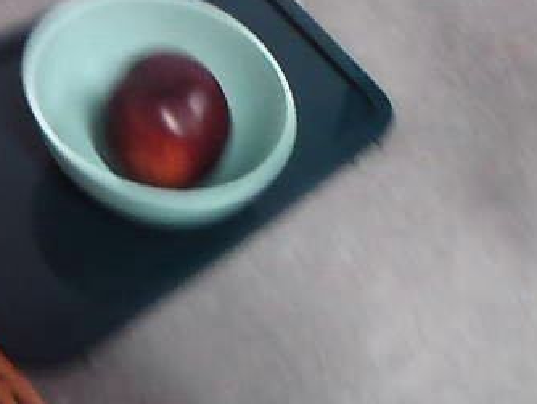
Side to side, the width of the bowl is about 127 millimetres.
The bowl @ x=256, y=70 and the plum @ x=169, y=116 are 62 millimetres apart.
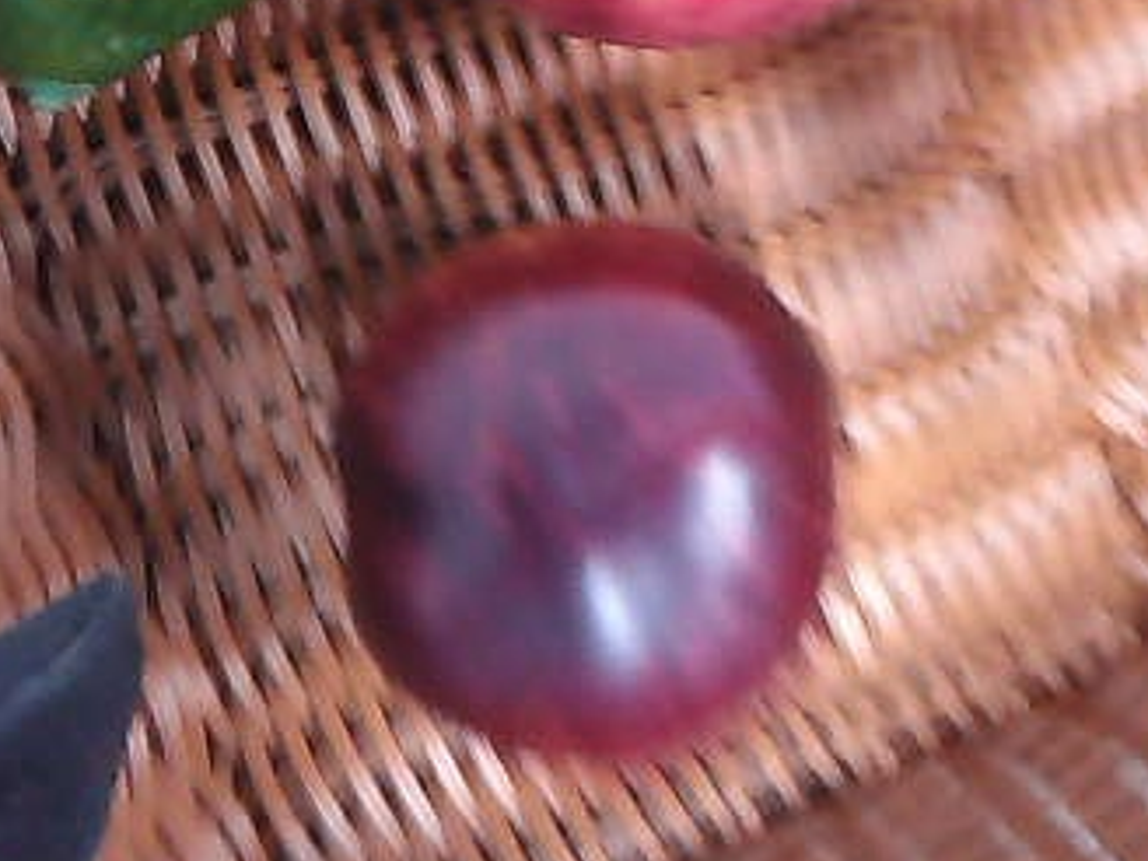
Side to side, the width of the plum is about 53 millimetres.
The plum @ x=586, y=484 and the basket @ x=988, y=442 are 89 millimetres apart.
